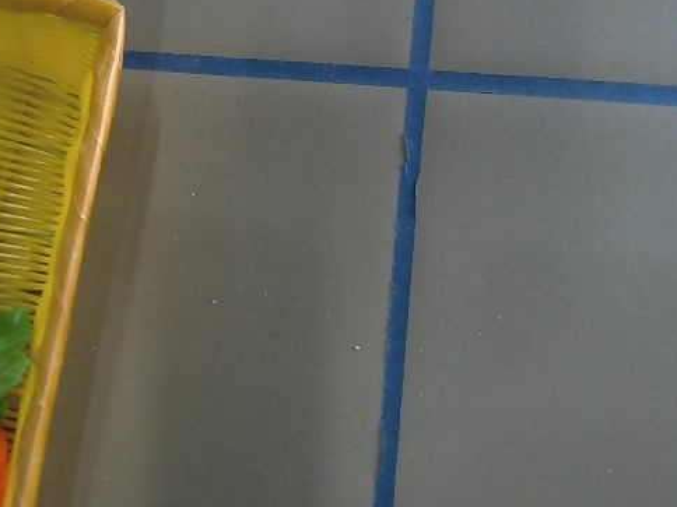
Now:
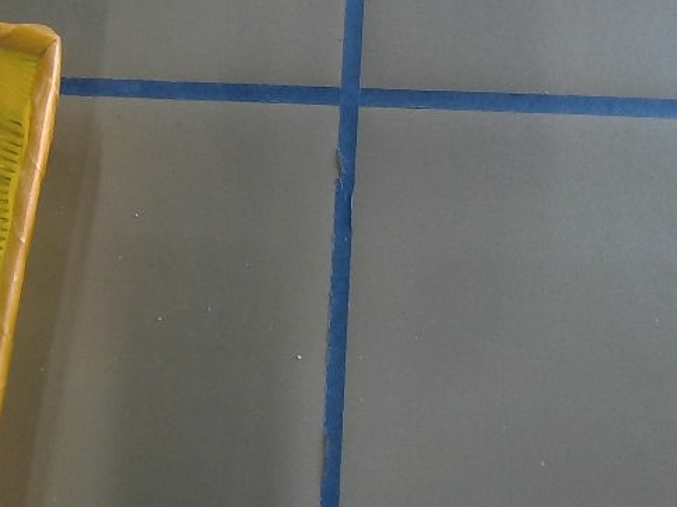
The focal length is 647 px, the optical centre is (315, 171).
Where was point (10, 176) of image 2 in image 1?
[66, 150]
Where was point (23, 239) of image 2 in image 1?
[83, 215]
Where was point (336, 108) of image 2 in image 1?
[403, 90]
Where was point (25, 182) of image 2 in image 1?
[87, 157]
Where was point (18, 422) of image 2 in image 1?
[69, 399]
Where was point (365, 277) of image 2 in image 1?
[428, 267]
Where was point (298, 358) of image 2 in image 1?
[355, 348]
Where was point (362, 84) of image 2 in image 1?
[432, 66]
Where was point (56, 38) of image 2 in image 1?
[120, 8]
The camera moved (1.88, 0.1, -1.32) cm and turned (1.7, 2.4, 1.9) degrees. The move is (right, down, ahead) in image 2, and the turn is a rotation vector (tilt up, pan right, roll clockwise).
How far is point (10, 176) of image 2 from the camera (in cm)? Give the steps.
Match in image 1: (66, 150)
Lens distortion: small
Without the rotation = (66, 150) rotated by (-1.7, -2.4, -1.9) degrees = (34, 178)
Parallax in x = 34 − 10 = 24 px
Pixels from centre = 34 − 315 = -281 px
Depth = (focal length × move right − pixels from centre × move ahead) ÷ parallax = (647 × 1.88 − (-281) × (-1.32)) ÷ 24 = (1216.36 − 370.92) ÷ 24 = 845.44 ÷ 24 = 35.2 cm
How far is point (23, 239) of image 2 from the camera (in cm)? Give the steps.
Match in image 1: (83, 215)
Lens distortion: small
Without the rotation = (83, 215) rotated by (-1.7, -2.4, -1.9) degrees = (53, 243)
Parallax in x = 53 − 23 = 30 px
Pixels from centre = 53 − 315 = -262 px
Depth = (focal length × move right − pixels from centre × move ahead) ÷ parallax = (647 × 1.88 − (-262) × (-1.32)) ÷ 30 = (1216.36 − 345.84) ÷ 30 = 870.52 ÷ 30 = 29.0 cm
